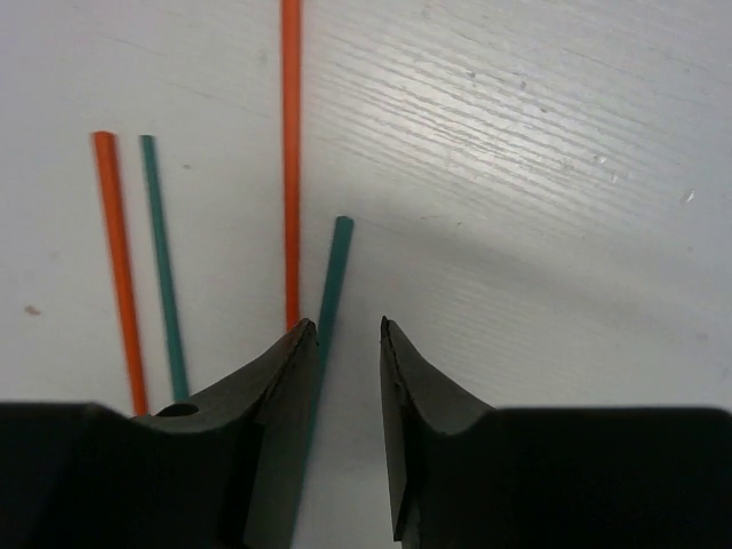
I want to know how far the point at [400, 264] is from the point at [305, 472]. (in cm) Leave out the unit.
10.5
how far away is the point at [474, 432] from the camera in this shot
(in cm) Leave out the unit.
3.8
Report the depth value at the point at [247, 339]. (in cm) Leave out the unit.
19.3
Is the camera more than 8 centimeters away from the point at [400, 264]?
yes
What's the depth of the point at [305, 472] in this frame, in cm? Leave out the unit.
20.3
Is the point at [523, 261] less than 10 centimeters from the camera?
no
